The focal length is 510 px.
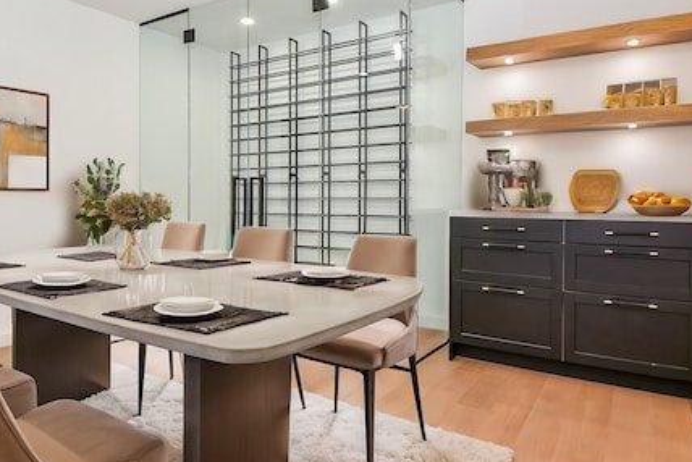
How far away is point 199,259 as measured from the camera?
8.73 feet

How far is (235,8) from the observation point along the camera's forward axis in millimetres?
4241

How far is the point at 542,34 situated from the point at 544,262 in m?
1.78

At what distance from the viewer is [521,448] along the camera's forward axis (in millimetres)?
2376

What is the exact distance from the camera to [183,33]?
4.66 m

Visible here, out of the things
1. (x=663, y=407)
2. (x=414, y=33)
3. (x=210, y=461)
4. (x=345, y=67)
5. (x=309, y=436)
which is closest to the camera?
(x=210, y=461)

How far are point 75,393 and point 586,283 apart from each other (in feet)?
9.99

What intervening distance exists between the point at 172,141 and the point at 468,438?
3.79m

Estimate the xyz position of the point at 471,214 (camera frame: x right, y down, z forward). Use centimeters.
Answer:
(88, -13, 355)

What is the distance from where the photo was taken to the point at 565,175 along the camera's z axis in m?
3.76

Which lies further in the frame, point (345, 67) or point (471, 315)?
point (345, 67)

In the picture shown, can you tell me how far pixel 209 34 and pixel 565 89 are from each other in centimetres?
309

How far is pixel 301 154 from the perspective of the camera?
4481 millimetres

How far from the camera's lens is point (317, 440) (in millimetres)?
2368

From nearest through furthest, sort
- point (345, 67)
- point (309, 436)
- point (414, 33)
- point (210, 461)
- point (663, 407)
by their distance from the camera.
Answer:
1. point (210, 461)
2. point (309, 436)
3. point (663, 407)
4. point (414, 33)
5. point (345, 67)

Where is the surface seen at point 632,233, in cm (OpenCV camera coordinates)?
(172, 1, 302)

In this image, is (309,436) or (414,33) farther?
(414,33)

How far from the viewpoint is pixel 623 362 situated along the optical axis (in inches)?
122

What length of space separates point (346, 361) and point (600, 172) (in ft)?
8.35

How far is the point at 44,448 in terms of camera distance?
1.30 metres

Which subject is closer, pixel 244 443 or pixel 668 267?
pixel 244 443

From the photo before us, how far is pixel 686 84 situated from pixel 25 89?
194 inches

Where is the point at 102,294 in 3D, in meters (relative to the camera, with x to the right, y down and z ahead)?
(-0.81, 0.21, 1.71)
